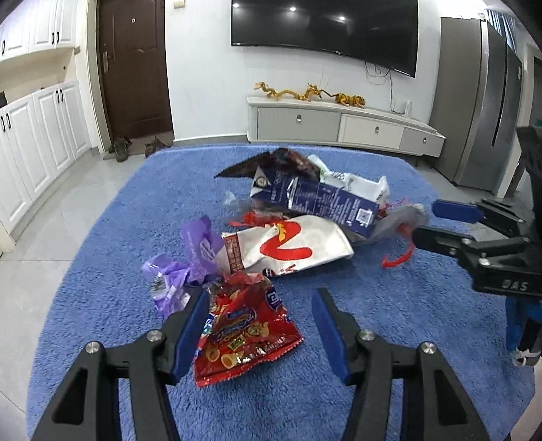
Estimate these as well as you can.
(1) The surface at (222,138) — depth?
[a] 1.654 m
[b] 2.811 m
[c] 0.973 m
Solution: [a] 1.654 m
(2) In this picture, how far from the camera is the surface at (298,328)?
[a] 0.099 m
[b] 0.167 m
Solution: [b] 0.167 m
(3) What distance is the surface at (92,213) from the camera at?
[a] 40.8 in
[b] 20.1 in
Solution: [a] 40.8 in
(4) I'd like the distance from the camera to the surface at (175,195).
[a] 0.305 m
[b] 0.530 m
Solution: [a] 0.305 m
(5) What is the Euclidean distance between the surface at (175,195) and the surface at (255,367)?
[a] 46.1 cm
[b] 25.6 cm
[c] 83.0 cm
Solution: [b] 25.6 cm
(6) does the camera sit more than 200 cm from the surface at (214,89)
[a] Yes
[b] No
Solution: [b] No
